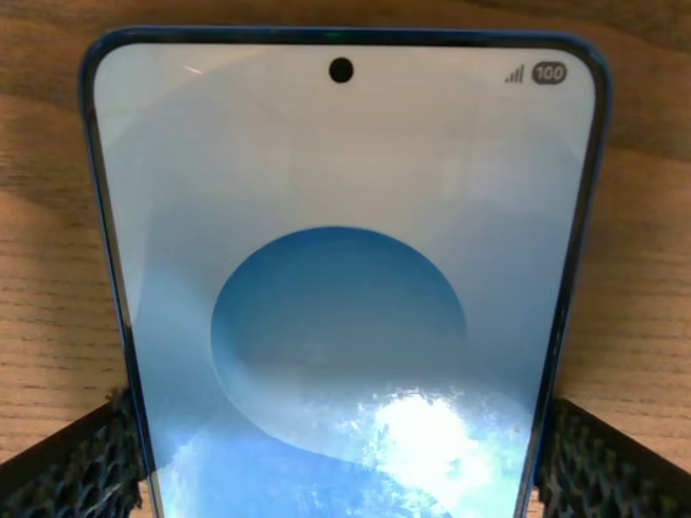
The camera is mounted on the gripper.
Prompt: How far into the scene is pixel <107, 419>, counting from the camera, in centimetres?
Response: 8.4 centimetres or so.

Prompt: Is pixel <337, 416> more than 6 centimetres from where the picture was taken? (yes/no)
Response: yes

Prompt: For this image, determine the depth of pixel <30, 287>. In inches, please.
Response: The depth is 3.3 inches.

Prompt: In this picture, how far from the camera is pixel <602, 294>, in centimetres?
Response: Somewhere near 8.6 centimetres.

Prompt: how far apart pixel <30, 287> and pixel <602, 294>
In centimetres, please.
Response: My estimate is 10.5 centimetres.

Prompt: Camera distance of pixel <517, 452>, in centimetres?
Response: It's about 8.8 centimetres away.

